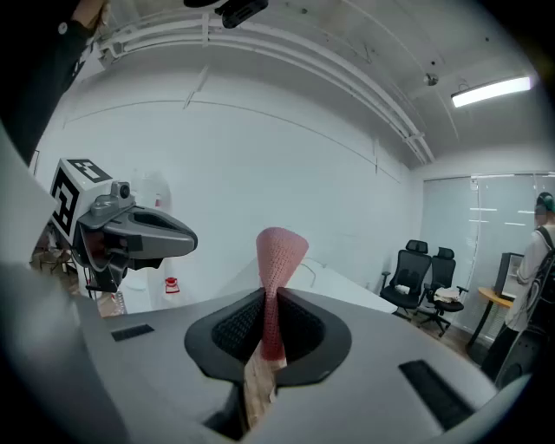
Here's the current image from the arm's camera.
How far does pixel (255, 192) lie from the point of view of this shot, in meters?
roughly 1.128 metres

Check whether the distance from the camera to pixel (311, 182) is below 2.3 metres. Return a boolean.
true

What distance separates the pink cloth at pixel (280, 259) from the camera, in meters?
roughly 0.115 metres

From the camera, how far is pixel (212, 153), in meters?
roughly 0.981 metres

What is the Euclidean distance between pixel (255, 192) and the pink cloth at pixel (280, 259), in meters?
roughly 1.074 metres

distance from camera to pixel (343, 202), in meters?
roughly 1.432 metres

